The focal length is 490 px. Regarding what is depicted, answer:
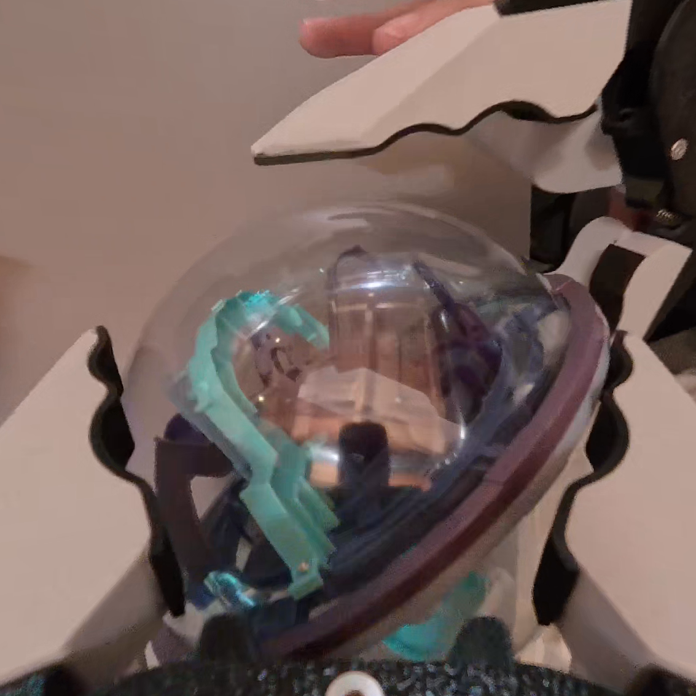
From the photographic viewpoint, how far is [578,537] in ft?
0.23

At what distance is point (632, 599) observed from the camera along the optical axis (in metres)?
0.06

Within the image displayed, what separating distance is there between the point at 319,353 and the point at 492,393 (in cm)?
4.2

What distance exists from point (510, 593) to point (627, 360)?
0.19m

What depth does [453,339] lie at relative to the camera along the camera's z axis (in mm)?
120

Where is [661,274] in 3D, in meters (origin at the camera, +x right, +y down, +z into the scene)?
(0.115, -0.026, 0.179)

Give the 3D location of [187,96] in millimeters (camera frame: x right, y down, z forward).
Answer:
(-88, -140, 284)

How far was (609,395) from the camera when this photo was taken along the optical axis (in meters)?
0.10

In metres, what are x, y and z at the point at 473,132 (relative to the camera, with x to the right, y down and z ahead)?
(0.048, -0.080, 0.186)

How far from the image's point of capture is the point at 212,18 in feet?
0.98

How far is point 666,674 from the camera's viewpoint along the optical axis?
0.05m

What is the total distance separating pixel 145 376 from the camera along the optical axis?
0.515ft

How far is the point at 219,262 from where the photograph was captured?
262mm

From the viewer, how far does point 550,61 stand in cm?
12.6
